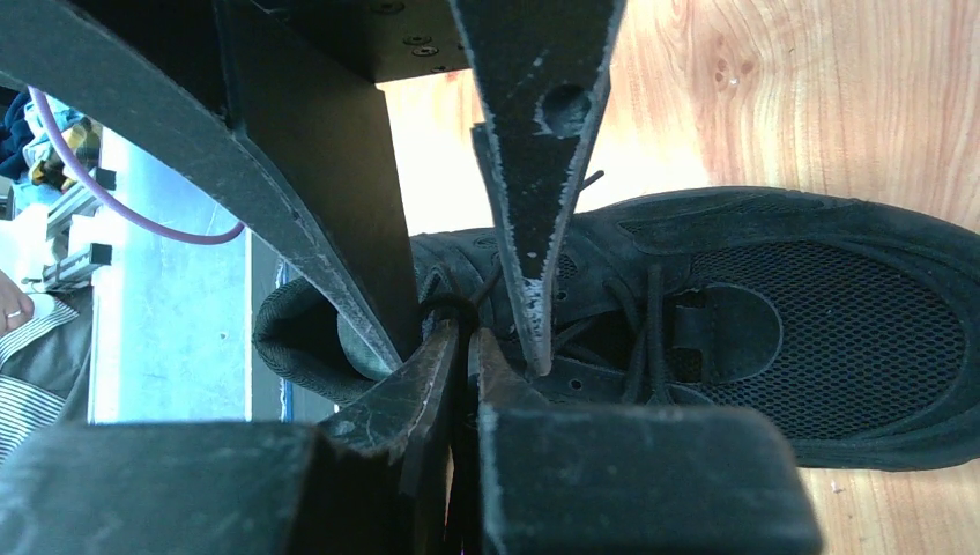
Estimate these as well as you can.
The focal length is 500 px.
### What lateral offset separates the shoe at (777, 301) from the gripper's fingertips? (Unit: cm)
8.7 cm right

